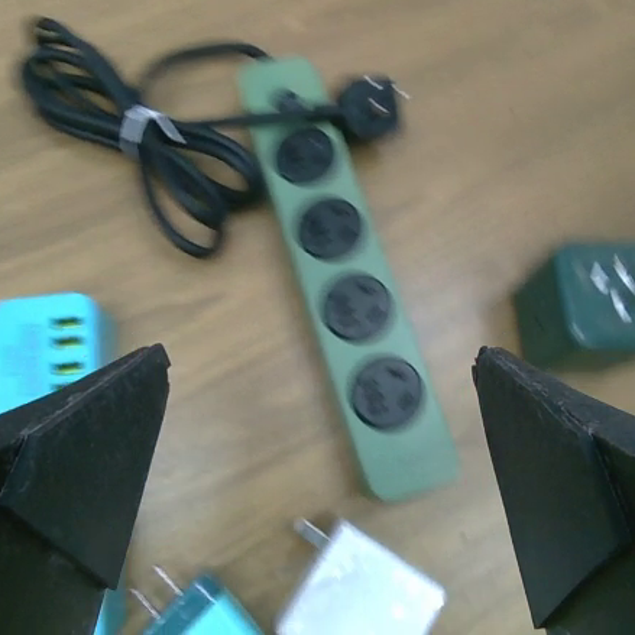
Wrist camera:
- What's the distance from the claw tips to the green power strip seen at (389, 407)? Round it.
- 13cm
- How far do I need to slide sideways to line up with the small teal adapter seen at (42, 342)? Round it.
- Left by 13cm
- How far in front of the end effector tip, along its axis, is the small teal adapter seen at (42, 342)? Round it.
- 7cm
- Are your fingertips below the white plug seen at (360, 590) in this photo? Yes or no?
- No
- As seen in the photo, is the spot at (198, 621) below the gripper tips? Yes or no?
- Yes
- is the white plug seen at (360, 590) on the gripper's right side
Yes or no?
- Yes
